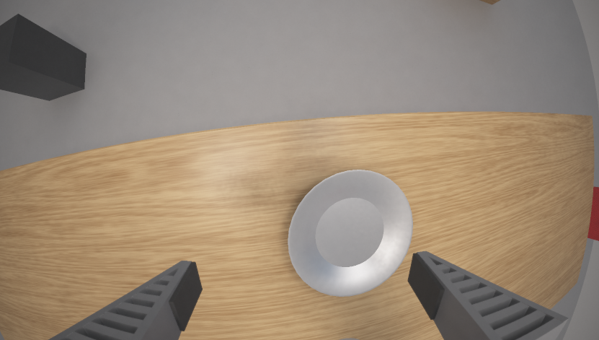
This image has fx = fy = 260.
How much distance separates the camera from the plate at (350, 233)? Approximately 340 millimetres.
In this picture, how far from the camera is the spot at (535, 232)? It's 426 millimetres away.
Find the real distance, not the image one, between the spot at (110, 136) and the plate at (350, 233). Roughly 1316 millimetres.
